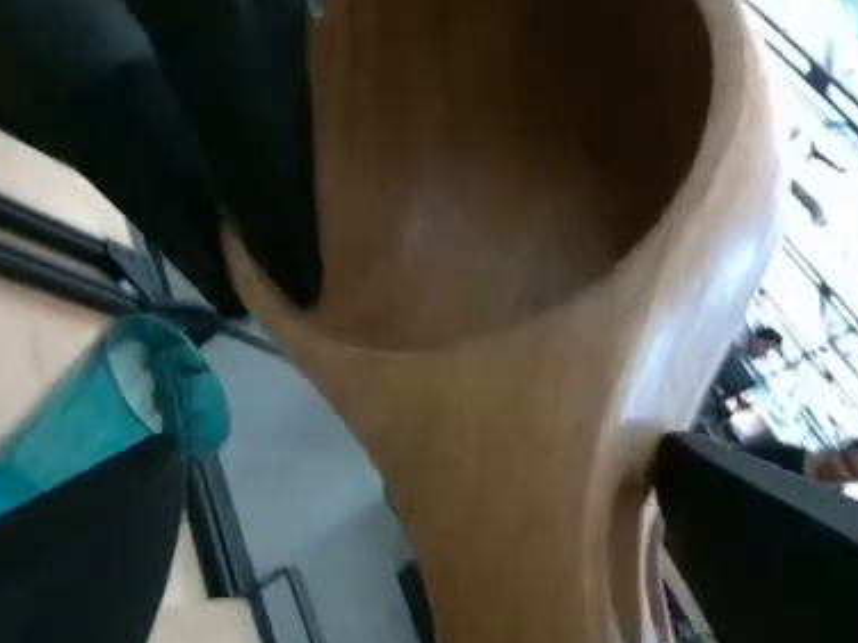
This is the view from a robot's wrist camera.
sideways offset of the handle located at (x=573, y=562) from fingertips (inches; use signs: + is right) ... 0.7
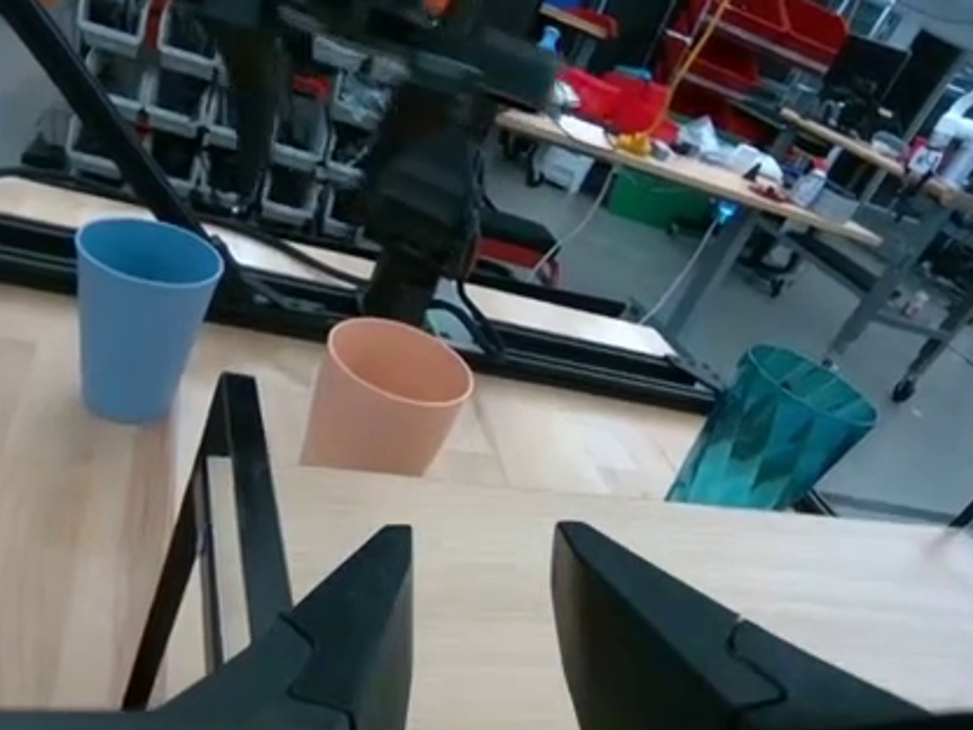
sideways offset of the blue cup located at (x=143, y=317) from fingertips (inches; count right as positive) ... -6.2
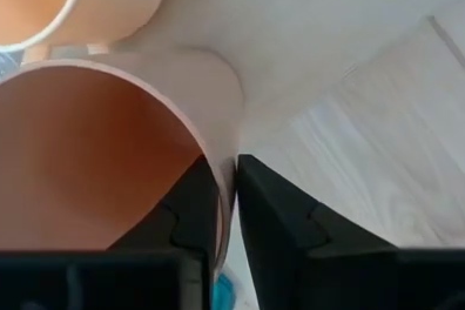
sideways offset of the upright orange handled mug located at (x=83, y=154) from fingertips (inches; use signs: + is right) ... -2.2
